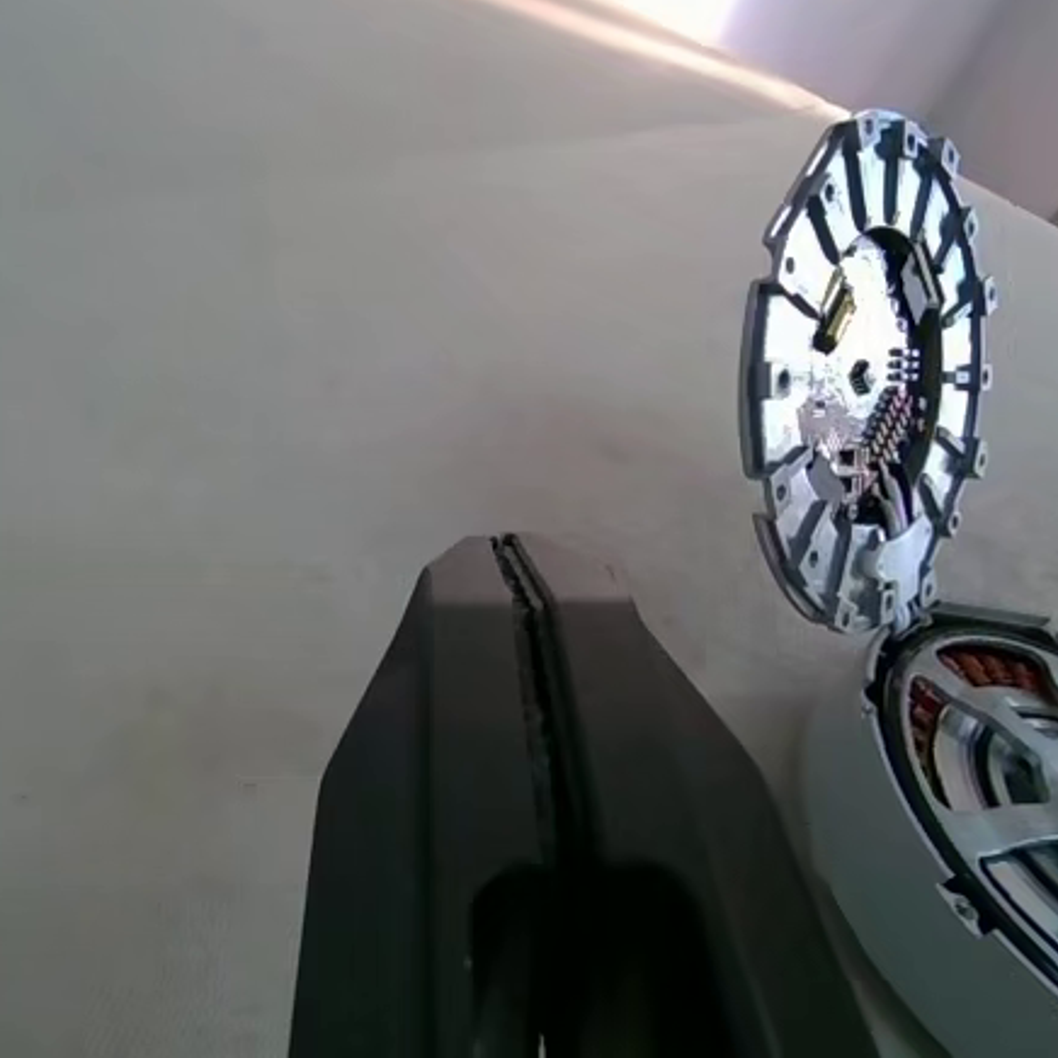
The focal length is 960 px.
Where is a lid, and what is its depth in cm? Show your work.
Position in the image: (867, 372)
Edge pixels: (851, 630), (880, 112)
Size in pixels = sqrt((880 - 851)**2 + (630 - 112)**2) = 519 px
True size ~ 9.5 cm
Depth = focal length * true size / size in pixels = 960 * 9.5 / 519 = 17.6 cm
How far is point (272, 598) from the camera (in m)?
0.19
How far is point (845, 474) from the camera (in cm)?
17.7
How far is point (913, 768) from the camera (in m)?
0.16
